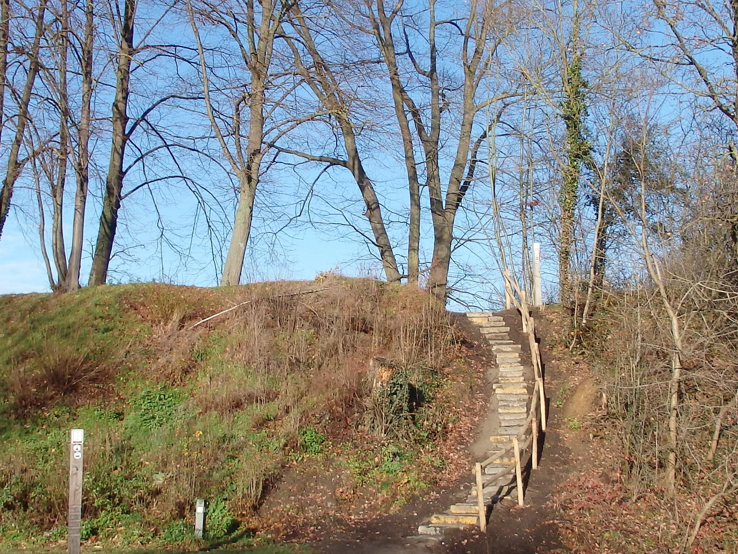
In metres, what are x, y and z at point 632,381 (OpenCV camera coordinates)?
(4.66, 1.83, 16.97)

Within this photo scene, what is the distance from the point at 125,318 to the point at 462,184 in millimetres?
9963

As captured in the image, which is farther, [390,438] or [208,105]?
[208,105]

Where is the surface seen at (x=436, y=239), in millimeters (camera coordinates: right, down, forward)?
(1933, -1053, 27365)

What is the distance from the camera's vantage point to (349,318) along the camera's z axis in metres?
22.9

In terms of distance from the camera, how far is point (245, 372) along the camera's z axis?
69.4 feet

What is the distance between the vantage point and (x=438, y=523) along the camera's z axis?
15.7 metres

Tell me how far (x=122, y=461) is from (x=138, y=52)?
1261cm

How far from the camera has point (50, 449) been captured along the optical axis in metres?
18.6

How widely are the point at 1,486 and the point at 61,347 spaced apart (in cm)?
532

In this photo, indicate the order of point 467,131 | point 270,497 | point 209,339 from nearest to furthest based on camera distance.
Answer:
point 270,497 < point 209,339 < point 467,131

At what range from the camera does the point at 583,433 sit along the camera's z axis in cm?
1934

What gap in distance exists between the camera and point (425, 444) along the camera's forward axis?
1887 cm

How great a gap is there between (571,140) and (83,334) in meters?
13.2

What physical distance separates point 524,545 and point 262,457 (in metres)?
5.74

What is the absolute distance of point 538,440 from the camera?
1921cm

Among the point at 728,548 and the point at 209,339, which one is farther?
the point at 209,339

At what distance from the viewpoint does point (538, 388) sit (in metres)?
19.7

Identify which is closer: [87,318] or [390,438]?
[390,438]

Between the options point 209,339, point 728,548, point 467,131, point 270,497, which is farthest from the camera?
point 467,131

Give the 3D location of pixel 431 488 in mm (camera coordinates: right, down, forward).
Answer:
(1138, 3741, 17476)

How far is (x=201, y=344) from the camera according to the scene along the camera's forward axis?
22.4 m

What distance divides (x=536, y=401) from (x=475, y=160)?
9.51 m
